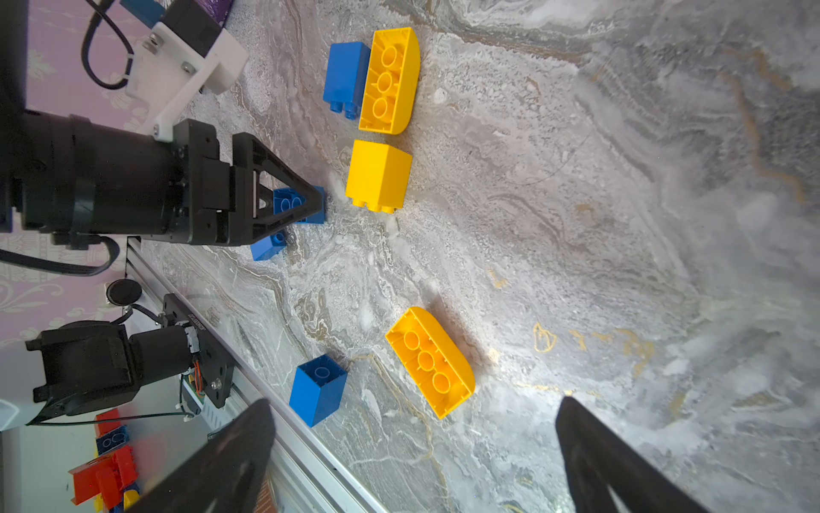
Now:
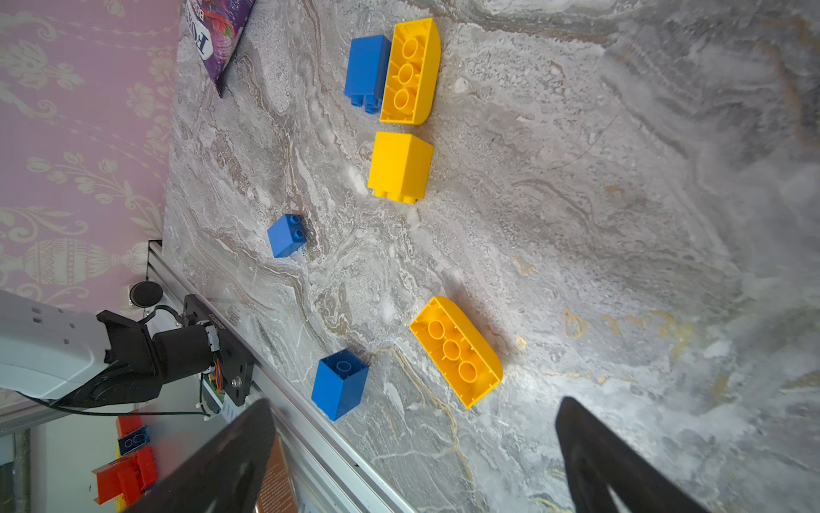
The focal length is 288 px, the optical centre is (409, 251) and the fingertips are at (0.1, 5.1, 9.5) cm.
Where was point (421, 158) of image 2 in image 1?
[399, 170]
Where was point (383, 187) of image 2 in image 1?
[361, 196]
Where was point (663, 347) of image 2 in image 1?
[627, 363]
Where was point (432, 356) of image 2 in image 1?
[407, 366]
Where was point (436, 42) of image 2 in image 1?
[415, 51]
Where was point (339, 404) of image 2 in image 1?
[316, 410]
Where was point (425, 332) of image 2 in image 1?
[401, 342]
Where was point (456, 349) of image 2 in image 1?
[430, 360]
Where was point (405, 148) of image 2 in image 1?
[382, 159]
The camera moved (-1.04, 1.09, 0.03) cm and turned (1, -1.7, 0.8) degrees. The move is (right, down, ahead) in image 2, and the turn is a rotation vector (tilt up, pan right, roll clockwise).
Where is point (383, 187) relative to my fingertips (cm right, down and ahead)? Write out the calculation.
Match in image 1: (361, 196)
Lens distortion: small
Without the rotation = (361, 196) rotated by (-1, 1.7, -0.8) degrees = (369, 202)
Disparity in y = 202 - 187 = 15 px
Pixels from centre = 202 - 251 = -49 px
Depth = (focal length × move down - pixels from centre × move ahead) / disparity = (288 × 1.09 - (-49) × 0.03) / 15 = (313.92 - (-1.47)) / 15 = 315.39 / 15 = 21.0 cm
Right of the camera ≈ -1.9 cm
Down from the camera ≈ -4.4 cm
From the fingertips = (right, down, depth) - fingertips = (-1.9, -4.4, 21.0) - (0.1, 5.1, 9.5) = (-2.0, -9.5, 11.5) cm
If I closed now, would that point be between the fingertips? no
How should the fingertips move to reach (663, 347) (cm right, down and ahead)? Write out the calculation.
Match in image 1: (627, 363)
Lens distortion: small
Without the rotation = (627, 363) rotated by (-1, 1.7, -0.8) degrees = (644, 368)
Disparity in y = 368 - 347 = 21 px
Pixels from centre = 368 - 251 = 117 px
Depth = (focal length × move down - pixels from centre × move ahead) / disparity = (288 × 1.09 - 117 × 0.03) / 21 = (313.92 - 3.51) / 21 = 310.41 / 21 = 14.8 cm
Right of the camera ≈ 13.1 cm
Down from the camera ≈ 4.6 cm
From the fingertips = (right, down, depth) - fingertips = (13.1, 4.6, 14.8) - (0.1, 5.1, 9.5) = (13.0, -0.5, 5.3) cm
If I closed now, would that point be between the fingertips? no
